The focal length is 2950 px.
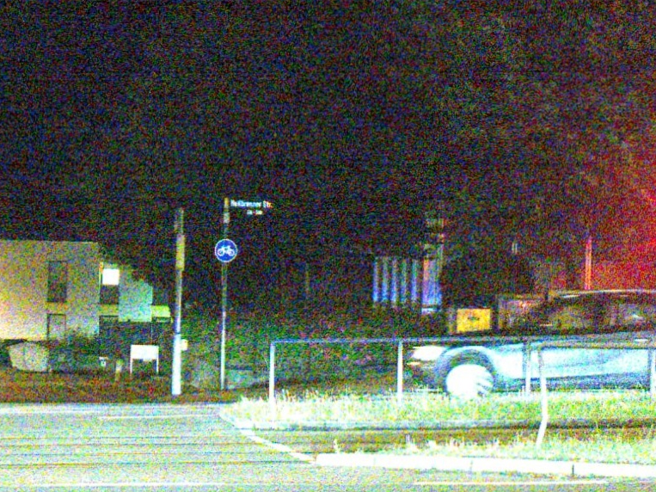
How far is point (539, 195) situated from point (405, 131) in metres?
6.79

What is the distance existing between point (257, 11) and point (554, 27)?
7455 mm

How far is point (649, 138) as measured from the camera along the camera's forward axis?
5257cm

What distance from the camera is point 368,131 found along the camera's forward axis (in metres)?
58.2

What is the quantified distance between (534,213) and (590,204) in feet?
3.30

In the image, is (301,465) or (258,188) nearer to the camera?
(301,465)

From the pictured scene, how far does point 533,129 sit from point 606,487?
28894 mm

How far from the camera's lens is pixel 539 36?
52322mm

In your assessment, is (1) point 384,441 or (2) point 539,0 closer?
(1) point 384,441

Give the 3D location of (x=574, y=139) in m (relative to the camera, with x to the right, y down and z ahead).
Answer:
(4.54, -1.93, 54.78)

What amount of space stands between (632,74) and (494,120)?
4.35 m

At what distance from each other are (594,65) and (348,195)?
690 cm

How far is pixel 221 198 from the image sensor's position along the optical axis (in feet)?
193

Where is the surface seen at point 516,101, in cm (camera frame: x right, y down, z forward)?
(330, -251, 5218)

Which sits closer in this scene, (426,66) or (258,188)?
(426,66)

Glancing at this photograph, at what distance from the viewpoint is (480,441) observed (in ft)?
98.6

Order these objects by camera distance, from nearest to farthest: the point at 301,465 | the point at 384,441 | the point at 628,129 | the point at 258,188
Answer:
the point at 301,465 → the point at 384,441 → the point at 628,129 → the point at 258,188

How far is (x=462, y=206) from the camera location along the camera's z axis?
6366cm

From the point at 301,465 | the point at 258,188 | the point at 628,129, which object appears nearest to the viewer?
the point at 301,465

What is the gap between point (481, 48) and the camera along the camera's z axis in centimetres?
5768

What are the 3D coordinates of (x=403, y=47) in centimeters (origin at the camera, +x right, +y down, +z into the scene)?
(145, -377, 5687)

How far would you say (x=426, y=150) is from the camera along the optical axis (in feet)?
177

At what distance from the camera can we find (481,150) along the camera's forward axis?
56.5 m
